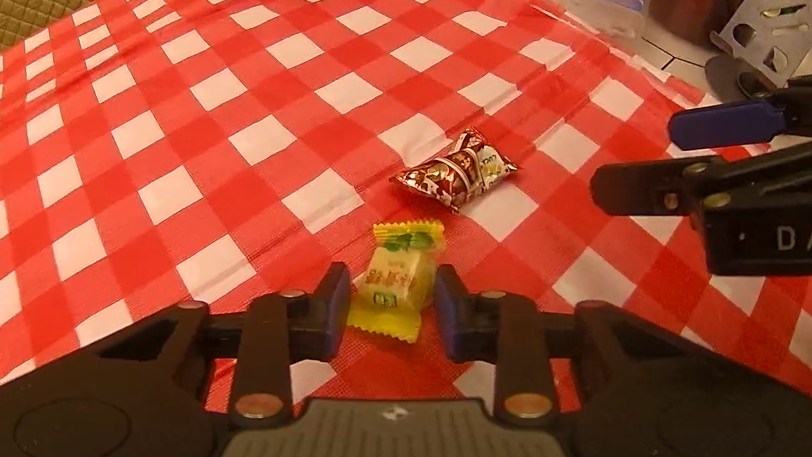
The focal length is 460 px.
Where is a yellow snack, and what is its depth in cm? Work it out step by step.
Position in the image: (397, 282)
Opposite edges: (381, 332), (410, 221)
Size in the image = √((410 - 381)² + (332 - 221)²) = 115 px
Real size ≈ 4.2 cm
Distance = focal length · real size / size in the image = 460 · 4.2 / 115 = 16.8 cm
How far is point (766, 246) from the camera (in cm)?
7.7
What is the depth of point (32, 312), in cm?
15.4
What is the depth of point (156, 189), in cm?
20.5
